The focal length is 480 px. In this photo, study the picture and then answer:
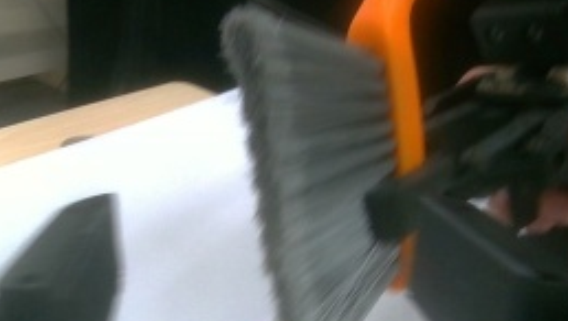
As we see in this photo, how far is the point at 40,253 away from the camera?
71 millimetres

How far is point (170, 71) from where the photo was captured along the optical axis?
145.4 cm

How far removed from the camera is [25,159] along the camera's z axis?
1.293 feet

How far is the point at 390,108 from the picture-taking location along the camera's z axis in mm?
194

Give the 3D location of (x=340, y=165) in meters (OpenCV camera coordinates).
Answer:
(0.019, 0.002, 0.176)

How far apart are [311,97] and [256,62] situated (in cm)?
2.5

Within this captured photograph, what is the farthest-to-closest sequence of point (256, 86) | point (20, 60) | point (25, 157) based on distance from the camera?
1. point (20, 60)
2. point (25, 157)
3. point (256, 86)

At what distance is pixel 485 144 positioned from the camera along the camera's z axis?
0.209 meters

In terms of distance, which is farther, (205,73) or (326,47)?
(205,73)

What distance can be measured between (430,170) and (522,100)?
66 millimetres

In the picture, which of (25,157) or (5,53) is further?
(5,53)

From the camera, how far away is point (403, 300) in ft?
1.146

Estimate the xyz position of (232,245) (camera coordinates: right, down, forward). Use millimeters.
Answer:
(-40, 65, 360)

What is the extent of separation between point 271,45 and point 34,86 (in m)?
1.923

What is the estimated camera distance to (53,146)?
461 millimetres

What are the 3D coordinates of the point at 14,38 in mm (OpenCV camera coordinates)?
(-869, -398, 1466)

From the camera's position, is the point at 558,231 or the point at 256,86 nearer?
the point at 256,86

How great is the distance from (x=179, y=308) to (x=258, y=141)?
180mm

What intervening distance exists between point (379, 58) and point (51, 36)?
1.676 metres

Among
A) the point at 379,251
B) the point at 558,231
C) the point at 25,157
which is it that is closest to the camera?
the point at 379,251

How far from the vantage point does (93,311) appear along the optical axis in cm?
7.6

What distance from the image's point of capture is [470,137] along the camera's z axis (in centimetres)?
24.0

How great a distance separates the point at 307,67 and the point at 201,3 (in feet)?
3.995
